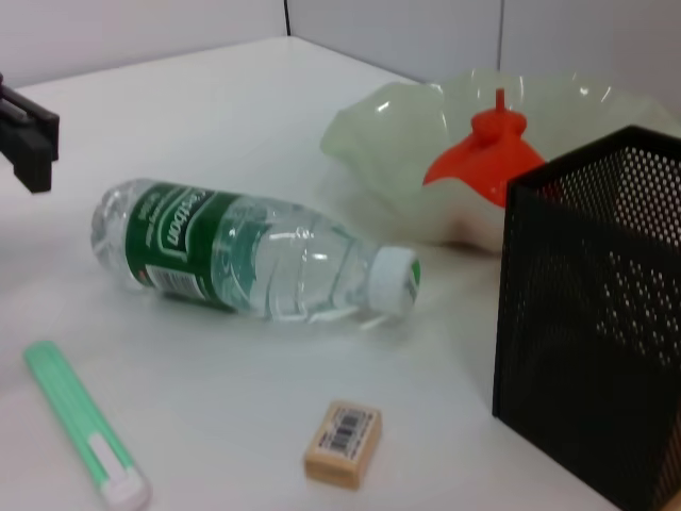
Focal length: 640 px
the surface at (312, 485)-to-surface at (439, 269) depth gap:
123 millimetres
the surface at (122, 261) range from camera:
342 millimetres
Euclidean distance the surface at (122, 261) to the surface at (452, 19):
402 millimetres
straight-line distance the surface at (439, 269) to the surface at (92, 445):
203 millimetres
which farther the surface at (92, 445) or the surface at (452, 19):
the surface at (452, 19)
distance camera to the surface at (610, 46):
468 millimetres
